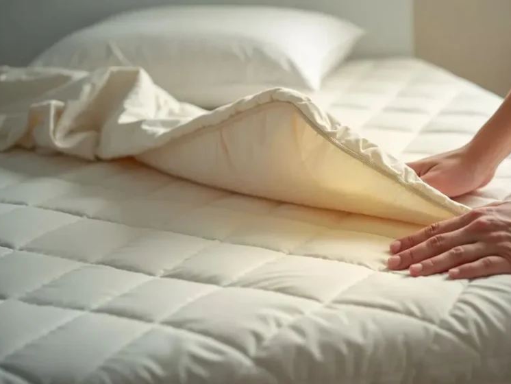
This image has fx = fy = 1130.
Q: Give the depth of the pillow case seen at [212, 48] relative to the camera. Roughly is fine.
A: Looking through the camera, the pillow case seen at [212, 48] is about 221cm away.
